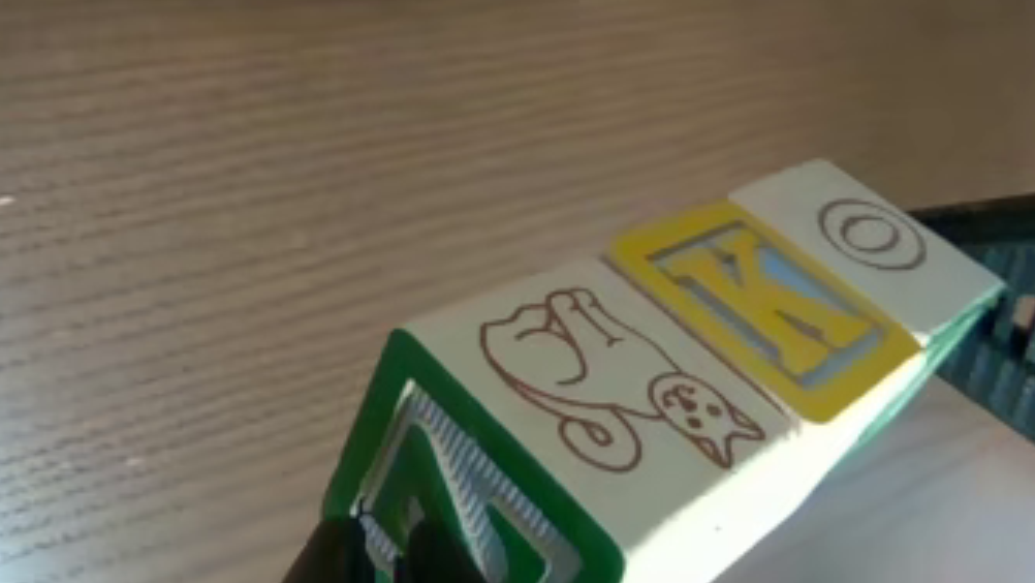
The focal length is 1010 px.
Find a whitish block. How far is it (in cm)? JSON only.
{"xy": [612, 413], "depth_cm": 9.2}
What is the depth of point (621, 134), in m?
0.258
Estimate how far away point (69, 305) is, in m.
0.179
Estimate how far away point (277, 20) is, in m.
0.190
